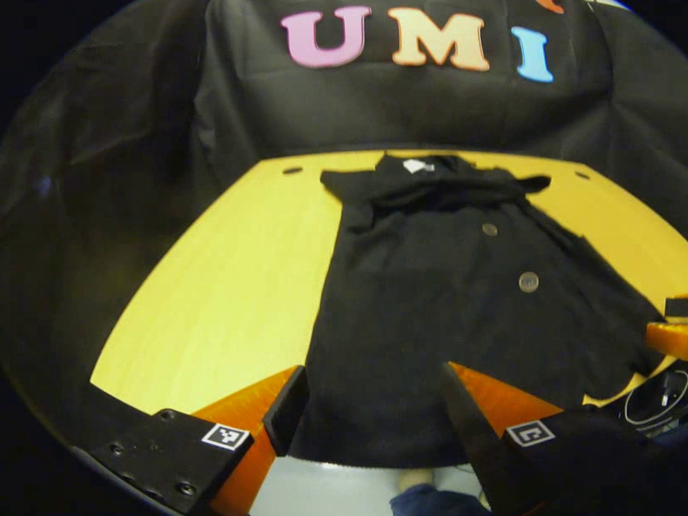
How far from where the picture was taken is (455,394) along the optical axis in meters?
0.10

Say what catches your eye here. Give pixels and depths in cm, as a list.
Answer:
- black buttoned garment (457, 300): 22.6 cm
- yellow table (230, 284): 29.3 cm

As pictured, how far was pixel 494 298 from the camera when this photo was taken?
0.722 ft

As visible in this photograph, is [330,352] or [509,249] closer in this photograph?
[330,352]

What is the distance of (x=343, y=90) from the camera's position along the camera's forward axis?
0.73 meters

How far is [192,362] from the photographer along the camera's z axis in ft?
0.67

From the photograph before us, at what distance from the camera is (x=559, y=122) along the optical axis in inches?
24.24

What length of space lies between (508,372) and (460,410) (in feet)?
0.33

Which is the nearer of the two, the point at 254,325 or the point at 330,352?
the point at 330,352

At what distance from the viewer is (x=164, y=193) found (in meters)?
0.65

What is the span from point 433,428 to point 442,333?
91 millimetres

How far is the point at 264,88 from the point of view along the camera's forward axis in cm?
74.8

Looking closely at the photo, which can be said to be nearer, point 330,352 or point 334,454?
point 334,454

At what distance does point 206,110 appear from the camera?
755 mm

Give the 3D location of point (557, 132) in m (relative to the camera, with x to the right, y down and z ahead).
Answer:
(0.785, -0.540, 0.647)

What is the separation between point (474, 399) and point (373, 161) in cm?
60.7

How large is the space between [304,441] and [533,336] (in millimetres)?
203

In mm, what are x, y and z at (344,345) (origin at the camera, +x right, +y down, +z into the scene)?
(-1, 80, 204)
